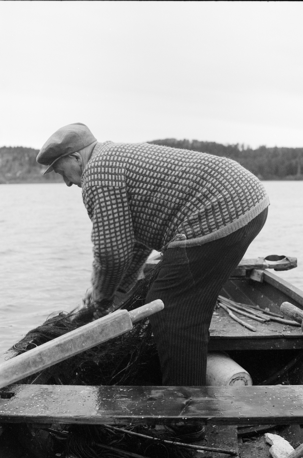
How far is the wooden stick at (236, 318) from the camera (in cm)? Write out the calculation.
Opposite edges: (218, 303), (255, 331)
Real span ≈ 38.0 cm
Span in the image = √((255 − 218)² + (331 − 303)²) = 46 px
Focal length ≈ 460 px
Depth = focal length × real span / span in the image = 460 × 38.0 / 46 = 380.0 cm
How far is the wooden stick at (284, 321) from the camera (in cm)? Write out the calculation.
Opposite edges: (269, 318), (300, 324)
Real span ≈ 24.3 cm
Span in the image = √((300 − 269)² + (324 − 318)²) = 32 px
Depth = focal length × real span / span in the image = 460 × 24.3 / 32 = 349.3 cm
